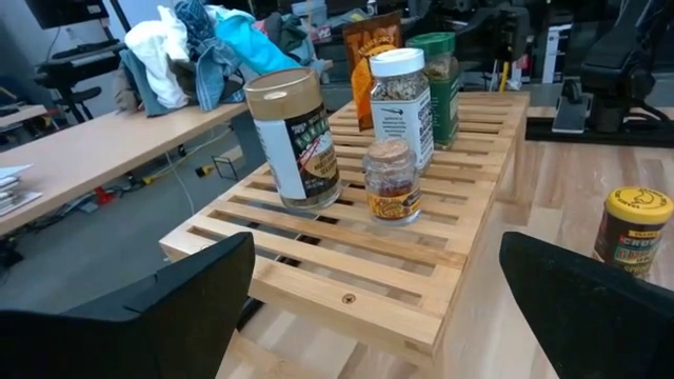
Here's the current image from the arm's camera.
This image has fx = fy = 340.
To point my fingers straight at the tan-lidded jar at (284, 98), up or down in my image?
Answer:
Up.
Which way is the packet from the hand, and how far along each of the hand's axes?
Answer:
27 mm right, 91 mm up, 334 mm forward.
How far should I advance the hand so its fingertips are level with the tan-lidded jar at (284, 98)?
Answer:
Around 159 mm.
